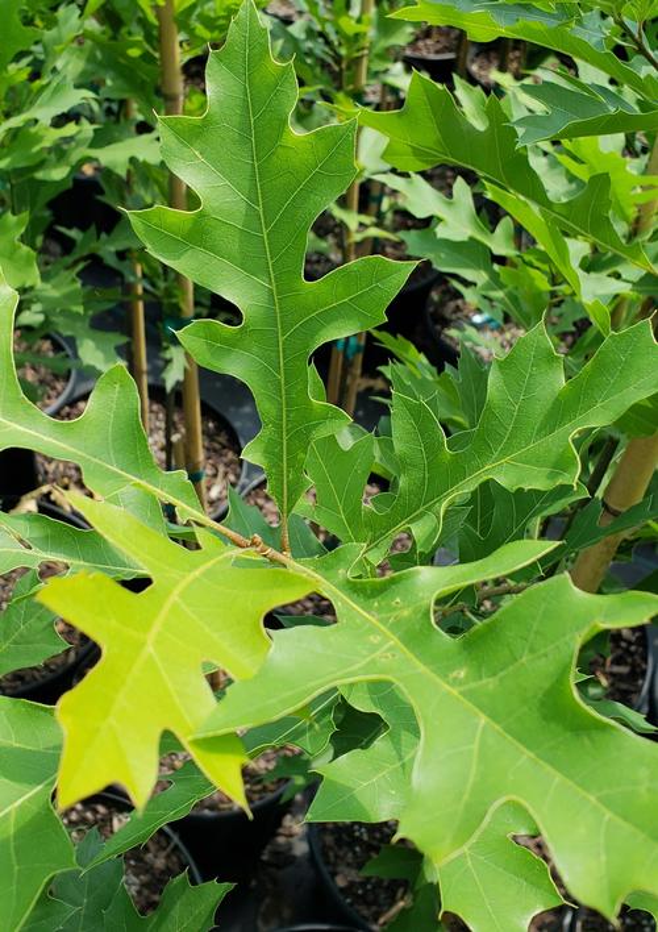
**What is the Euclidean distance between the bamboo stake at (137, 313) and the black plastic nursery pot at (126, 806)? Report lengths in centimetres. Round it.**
52 cm

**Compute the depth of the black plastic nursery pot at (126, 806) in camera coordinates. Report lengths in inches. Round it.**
62 in

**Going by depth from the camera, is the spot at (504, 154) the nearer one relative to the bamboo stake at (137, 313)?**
yes

